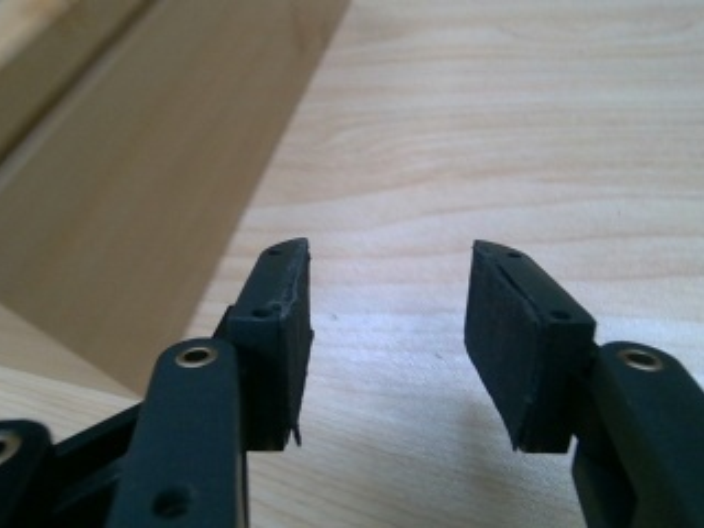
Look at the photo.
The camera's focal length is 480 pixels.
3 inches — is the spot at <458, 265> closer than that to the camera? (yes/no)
No.
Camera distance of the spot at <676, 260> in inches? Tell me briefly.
Depth: 5.4 inches.
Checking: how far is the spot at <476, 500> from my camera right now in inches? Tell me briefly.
Depth: 4.4 inches.
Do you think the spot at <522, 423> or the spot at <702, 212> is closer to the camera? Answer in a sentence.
I'd say the spot at <522, 423>.
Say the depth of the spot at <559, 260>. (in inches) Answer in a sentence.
Its depth is about 5.7 inches.
